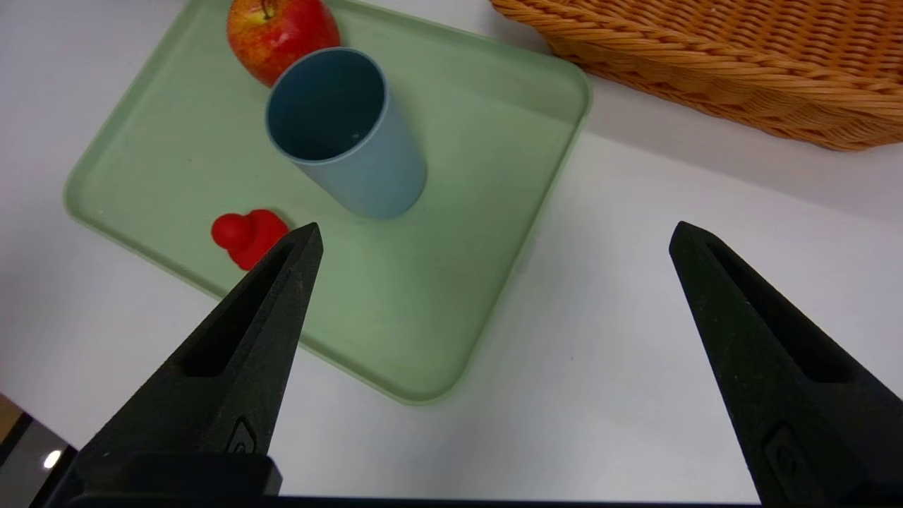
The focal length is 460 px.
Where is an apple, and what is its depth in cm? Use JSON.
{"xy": [280, 29], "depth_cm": 31.9}
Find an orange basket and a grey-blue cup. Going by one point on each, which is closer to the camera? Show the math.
Orange basket: pixel (785, 65), depth ≈ 22.8 cm
Grey-blue cup: pixel (336, 125), depth ≈ 30.4 cm
Comparison: 22.8 < 30.4
Answer: orange basket
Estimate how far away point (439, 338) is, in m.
0.308
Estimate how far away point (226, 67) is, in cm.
40.6
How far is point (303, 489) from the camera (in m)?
0.297
